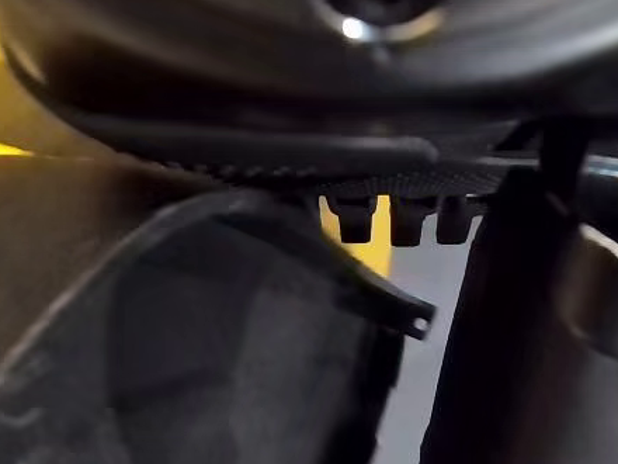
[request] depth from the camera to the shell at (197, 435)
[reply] The camera is 9.7 centimeters from the shell at (197, 435).
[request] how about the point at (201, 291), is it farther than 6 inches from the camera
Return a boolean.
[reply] False
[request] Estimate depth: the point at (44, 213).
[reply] The camera is 7.5 centimeters from the point at (44, 213).
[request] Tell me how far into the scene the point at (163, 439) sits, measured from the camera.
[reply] Roughly 8.9 centimeters from the viewpoint.
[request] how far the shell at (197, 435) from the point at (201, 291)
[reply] approx 3.6 centimeters
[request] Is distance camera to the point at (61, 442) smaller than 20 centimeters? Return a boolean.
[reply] True
